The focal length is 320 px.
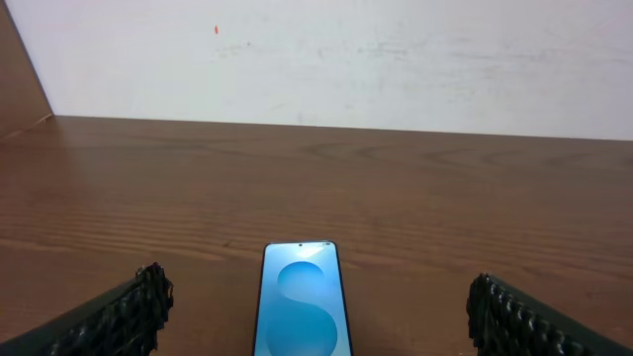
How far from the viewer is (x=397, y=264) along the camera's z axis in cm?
32.4

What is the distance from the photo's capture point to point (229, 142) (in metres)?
0.551

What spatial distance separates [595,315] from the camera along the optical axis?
0.911 ft

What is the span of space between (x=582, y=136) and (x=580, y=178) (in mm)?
193

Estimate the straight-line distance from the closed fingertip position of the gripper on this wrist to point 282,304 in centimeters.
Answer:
19.4

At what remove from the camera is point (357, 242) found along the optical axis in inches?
13.78

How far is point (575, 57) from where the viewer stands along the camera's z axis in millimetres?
539

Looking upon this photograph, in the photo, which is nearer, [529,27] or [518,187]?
[518,187]

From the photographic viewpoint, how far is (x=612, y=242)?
14.07 inches

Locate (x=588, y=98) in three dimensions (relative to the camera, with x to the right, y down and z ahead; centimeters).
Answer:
(48.6, -14.4, 57.2)

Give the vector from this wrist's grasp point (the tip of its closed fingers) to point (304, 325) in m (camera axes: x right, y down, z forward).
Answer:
(-0.011, 0.084, 0.160)

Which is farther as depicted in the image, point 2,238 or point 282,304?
point 2,238

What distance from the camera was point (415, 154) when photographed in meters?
0.529

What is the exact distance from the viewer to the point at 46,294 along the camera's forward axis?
11.19 inches

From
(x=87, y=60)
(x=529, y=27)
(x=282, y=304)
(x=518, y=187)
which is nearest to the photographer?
(x=282, y=304)

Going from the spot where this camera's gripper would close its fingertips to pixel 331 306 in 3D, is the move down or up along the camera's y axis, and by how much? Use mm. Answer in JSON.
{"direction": "down", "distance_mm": 74}

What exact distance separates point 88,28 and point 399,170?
0.580 metres

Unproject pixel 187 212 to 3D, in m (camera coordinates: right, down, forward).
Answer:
(-0.160, 0.041, 0.389)

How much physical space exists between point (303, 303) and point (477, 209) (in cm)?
26.1

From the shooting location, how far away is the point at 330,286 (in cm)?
28.8

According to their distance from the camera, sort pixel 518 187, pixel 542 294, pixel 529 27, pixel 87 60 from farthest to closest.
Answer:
pixel 87 60 > pixel 529 27 > pixel 518 187 > pixel 542 294

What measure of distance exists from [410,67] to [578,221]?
337mm

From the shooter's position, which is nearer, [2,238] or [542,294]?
[542,294]

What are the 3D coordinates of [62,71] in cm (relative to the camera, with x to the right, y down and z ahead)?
(-47.8, -19.9, 59.2)

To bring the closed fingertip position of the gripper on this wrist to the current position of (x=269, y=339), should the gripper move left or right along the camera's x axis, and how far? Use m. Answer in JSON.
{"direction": "left", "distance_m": 0.037}

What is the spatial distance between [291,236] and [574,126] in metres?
0.589

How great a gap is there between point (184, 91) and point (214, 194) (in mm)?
278
